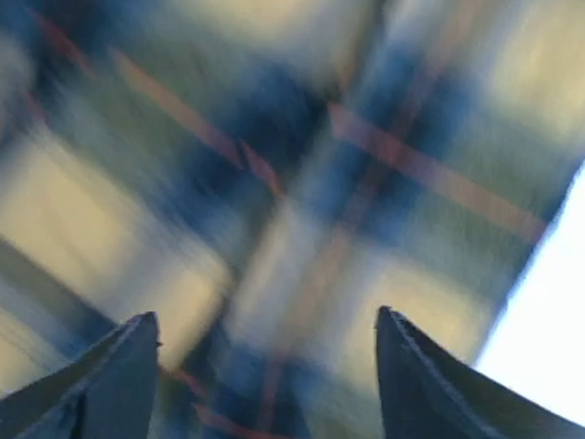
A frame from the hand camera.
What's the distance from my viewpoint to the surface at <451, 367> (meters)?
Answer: 0.107 m
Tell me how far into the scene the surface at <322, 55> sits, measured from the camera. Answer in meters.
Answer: 0.239 m
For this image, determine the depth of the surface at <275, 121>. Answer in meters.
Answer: 0.247 m
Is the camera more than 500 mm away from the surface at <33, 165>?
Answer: no
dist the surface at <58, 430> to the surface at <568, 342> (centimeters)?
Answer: 27.1 cm
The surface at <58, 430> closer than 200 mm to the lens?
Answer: yes
